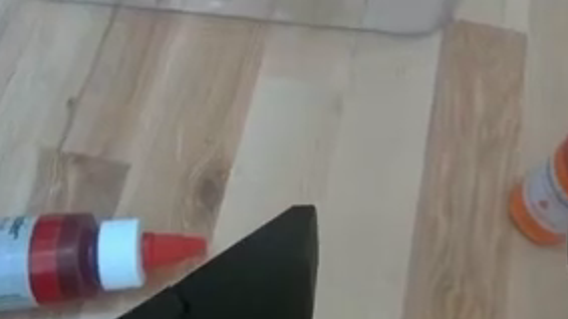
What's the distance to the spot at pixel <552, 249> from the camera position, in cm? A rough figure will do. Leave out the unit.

29

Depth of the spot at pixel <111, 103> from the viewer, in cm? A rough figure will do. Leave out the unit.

32

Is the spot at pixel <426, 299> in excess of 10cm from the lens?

Yes

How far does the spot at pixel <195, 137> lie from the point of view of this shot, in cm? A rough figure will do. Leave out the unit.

31

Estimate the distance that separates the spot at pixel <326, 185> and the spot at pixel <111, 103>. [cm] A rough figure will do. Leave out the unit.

11

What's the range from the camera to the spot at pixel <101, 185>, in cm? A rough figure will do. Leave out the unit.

31

